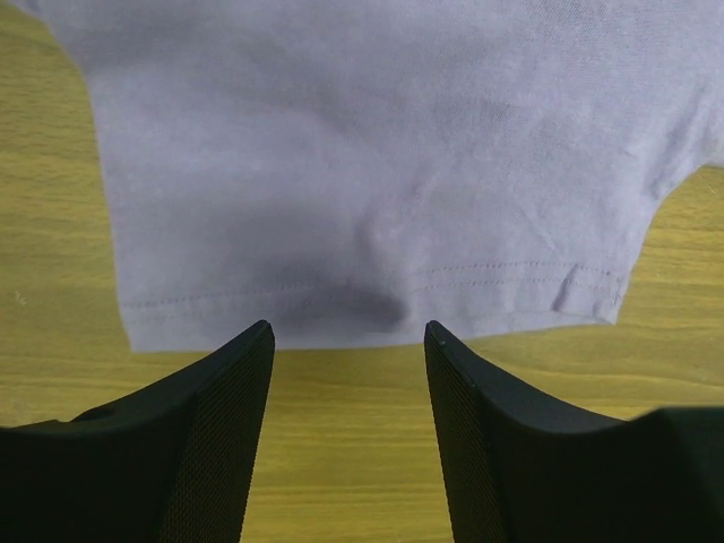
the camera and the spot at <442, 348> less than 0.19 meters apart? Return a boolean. true
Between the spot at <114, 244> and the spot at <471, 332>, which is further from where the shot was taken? The spot at <471, 332> is further.
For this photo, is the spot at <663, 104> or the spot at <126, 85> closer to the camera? That's the spot at <126, 85>.
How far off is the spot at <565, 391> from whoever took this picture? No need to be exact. Somewhere near 0.20 meters.
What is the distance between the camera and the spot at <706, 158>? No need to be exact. The camera is 0.16 meters from the spot at <706, 158>.
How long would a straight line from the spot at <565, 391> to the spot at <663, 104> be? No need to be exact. ~0.12 meters
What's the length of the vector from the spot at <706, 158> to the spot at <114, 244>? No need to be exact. Just about 0.21 meters.
